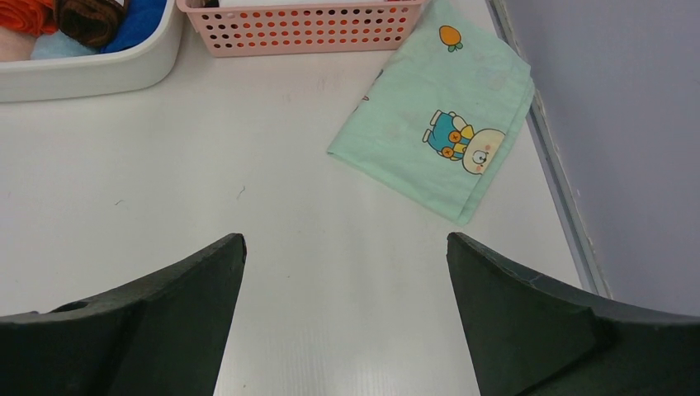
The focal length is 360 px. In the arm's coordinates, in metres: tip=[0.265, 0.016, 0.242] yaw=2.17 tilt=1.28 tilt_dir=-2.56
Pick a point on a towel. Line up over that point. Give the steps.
Towel: at (426, 136)
Spot straight below the gripper: (338, 304)
Gap right in the picture ≈ 0.105 m
Gap up in the picture ≈ 0.195 m
Picture right, in the arm's axes = (cos(yaw), sin(yaw)) = (cos(2.17), sin(2.17)) = (-0.564, 0.826)
Picture up, in the arm's axes = (-sin(yaw), cos(yaw)) = (-0.826, -0.564)
Move = gap right × picture right + gap up × picture up = 0.105 × (-0.564, 0.826) + 0.195 × (-0.826, -0.564) = (-0.220, -0.023) m
New position = tip + move = (0.265, 0.016) + (-0.220, -0.023) = (0.045, -0.007) m
Length of the move = √((-0.220)² + (-0.023)²) = 0.221 m
Lined up before moving (within 0.02 m)? 0.221 ≥ 0.02, so no
